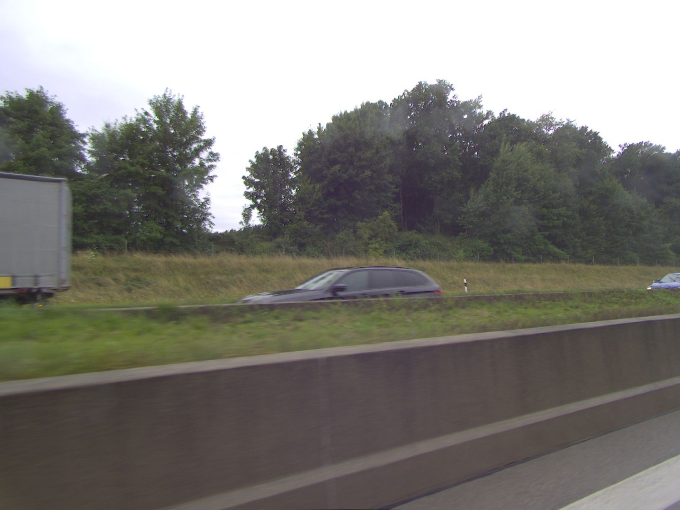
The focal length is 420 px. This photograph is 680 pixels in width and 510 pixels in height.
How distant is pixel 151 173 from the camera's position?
1403 inches

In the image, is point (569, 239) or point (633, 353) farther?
point (569, 239)

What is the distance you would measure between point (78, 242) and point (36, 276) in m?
1.37

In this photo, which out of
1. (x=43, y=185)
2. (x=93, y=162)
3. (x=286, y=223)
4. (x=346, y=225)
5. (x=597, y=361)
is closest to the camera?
(x=597, y=361)

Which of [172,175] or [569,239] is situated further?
[569,239]

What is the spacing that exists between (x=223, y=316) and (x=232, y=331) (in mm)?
899

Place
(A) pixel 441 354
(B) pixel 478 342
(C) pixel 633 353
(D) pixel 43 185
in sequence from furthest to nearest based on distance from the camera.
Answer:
1. (D) pixel 43 185
2. (C) pixel 633 353
3. (B) pixel 478 342
4. (A) pixel 441 354

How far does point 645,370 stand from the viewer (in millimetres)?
4148

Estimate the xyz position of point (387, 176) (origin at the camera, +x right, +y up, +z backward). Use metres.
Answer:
(5.79, 9.07, -50.35)

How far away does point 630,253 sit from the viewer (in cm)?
6696

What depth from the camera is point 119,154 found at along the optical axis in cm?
3629

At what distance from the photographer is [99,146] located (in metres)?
33.2

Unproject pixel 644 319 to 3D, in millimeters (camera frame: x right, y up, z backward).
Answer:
(3282, -668, -4403)

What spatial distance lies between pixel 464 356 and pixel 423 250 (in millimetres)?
46940

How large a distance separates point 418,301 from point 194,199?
3815 centimetres

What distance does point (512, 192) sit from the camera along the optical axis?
55.0m

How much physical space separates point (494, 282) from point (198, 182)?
114 ft

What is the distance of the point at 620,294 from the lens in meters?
8.23

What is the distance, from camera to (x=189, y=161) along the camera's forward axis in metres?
36.5

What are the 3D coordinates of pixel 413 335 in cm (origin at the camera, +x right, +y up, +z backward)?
(54, -57, -306)

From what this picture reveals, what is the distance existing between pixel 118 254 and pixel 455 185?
52687 mm

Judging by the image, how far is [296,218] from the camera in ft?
142

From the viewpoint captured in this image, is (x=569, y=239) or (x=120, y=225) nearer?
(x=120, y=225)
